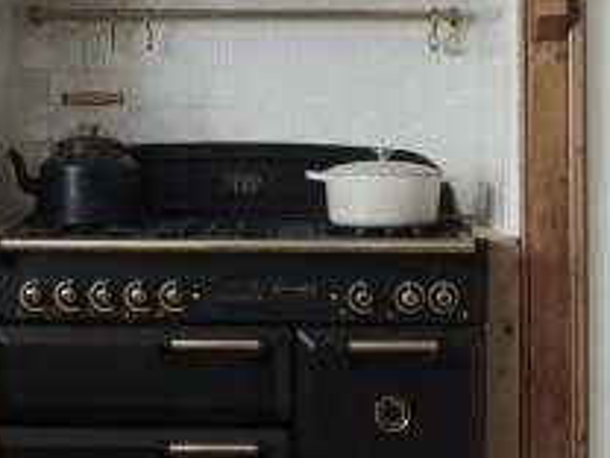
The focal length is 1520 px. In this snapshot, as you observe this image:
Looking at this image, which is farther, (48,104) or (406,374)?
(48,104)

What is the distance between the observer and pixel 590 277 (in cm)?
298

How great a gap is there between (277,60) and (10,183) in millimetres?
655

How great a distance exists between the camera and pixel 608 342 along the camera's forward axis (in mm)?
2996

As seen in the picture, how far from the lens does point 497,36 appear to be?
10.3 ft

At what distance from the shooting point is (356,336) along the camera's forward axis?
285cm

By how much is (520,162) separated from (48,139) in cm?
109

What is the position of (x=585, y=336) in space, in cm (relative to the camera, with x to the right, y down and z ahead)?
(55, 21, 297)

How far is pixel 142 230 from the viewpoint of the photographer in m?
3.01

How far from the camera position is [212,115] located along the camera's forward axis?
3.40 meters

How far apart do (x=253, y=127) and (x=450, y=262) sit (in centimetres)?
73

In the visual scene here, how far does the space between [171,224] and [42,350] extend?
447 mm

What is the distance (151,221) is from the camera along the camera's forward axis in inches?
128

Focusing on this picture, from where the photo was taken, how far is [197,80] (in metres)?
3.39

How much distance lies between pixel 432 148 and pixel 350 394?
0.78 m

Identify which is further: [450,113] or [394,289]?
[450,113]

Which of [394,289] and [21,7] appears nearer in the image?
[394,289]

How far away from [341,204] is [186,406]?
51cm

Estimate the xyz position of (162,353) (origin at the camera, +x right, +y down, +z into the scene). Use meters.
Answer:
(-0.27, 0.23, 2.84)

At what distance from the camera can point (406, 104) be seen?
3.41m

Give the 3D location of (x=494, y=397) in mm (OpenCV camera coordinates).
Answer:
(369, 329, 2962)
